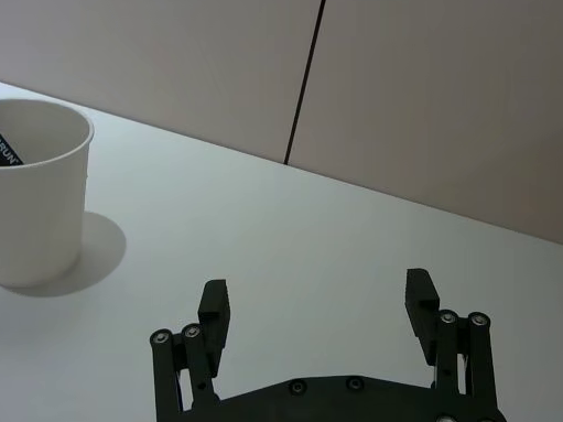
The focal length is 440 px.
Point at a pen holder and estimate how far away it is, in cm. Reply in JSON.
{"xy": [23, 192], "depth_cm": 25.1}
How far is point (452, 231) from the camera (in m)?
0.478
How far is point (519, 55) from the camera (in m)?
0.398
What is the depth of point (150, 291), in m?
0.334
